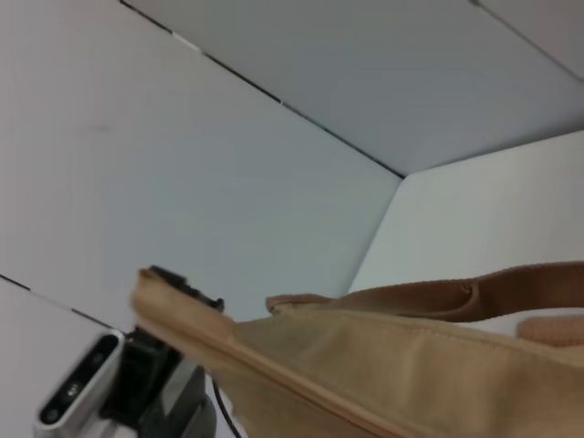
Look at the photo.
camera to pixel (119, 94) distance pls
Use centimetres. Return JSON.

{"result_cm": 76.6}

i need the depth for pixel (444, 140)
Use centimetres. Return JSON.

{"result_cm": 71.2}

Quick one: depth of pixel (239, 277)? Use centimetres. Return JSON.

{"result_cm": 81.4}

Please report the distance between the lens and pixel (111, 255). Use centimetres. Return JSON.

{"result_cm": 76.2}

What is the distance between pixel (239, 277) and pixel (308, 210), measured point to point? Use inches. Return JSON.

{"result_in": 5.8}

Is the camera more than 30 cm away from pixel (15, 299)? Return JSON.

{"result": true}

